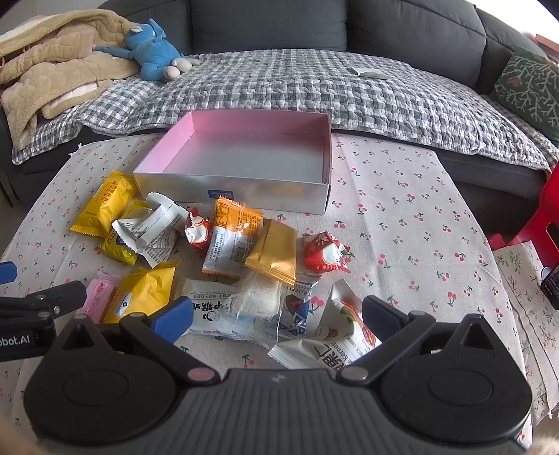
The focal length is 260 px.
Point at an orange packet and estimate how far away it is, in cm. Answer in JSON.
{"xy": [237, 225], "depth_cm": 24.9}
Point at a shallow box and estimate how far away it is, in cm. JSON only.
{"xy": [259, 158], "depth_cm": 38.3}
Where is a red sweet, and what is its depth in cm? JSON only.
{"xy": [325, 250], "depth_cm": 22.8}
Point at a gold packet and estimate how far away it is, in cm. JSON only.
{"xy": [272, 256], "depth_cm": 20.9}
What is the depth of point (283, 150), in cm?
39.7
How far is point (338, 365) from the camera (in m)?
0.16
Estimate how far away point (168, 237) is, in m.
0.27
